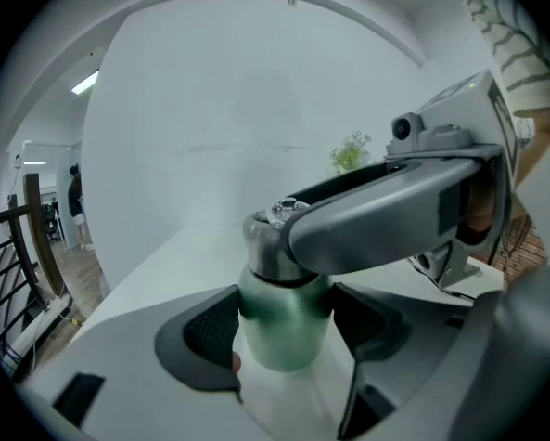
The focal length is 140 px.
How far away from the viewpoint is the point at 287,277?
0.277 ft

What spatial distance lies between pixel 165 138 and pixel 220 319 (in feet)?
1.997

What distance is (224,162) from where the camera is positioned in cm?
46.0

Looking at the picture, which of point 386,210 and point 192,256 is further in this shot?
point 192,256

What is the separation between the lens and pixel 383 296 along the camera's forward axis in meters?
0.068

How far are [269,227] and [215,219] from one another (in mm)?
481

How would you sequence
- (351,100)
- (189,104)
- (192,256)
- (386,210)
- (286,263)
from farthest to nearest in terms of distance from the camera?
(351,100) → (189,104) → (192,256) → (286,263) → (386,210)

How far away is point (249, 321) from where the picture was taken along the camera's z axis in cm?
9.8

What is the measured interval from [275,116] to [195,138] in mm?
301

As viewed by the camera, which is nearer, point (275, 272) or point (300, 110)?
point (275, 272)

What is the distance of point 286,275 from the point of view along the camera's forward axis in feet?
0.275

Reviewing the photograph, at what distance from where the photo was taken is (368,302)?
2.66 inches

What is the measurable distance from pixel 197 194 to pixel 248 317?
49.0cm

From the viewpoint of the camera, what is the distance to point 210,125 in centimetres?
41.6

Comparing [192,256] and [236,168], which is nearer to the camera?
[192,256]

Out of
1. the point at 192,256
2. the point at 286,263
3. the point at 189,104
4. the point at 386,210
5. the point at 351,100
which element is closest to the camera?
the point at 386,210

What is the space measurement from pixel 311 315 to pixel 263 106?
592 mm

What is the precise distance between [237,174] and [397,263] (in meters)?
0.547

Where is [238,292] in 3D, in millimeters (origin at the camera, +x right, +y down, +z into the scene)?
(-28, 56, 100)

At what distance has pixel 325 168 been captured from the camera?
1.692 feet

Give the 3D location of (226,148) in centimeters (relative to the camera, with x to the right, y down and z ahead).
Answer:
(-17.1, -25.4, 44.8)

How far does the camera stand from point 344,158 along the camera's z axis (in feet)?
1.298

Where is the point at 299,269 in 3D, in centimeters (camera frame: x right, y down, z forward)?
(1.5, 3.0, 8.2)
